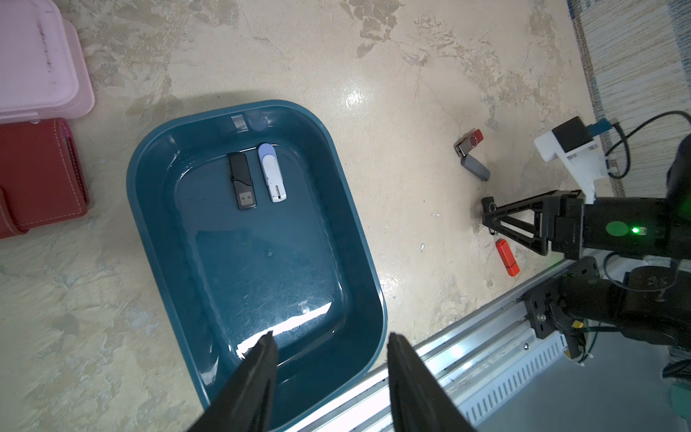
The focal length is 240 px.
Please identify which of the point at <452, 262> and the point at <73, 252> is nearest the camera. The point at <73, 252>
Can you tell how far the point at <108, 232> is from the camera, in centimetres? 21.4 centimetres
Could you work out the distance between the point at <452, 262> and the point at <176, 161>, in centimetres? 35.4 centimetres
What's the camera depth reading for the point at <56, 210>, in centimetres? 19.2 centimetres
